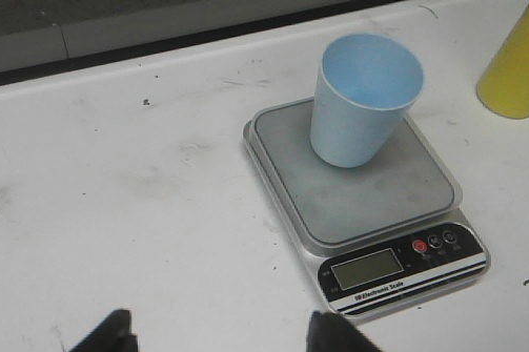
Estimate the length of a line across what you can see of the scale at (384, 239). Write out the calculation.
Real size: about 14.7 cm
Opposite edges: (290, 234), (440, 160)
Size in the image = sqrt((440 - 290)^2 + (234 - 160)^2) = 167 px
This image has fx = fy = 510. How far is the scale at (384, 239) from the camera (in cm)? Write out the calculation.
Depth = focal length * real size / size in the image = 510 * 14.7 / 167 = 44.9 cm
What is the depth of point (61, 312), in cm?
38.6
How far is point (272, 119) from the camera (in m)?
0.449
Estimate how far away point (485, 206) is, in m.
0.466
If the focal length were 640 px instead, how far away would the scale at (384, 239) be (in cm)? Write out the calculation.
Depth = focal length * real size / size in the image = 640 * 14.7 / 167 = 56.3 cm
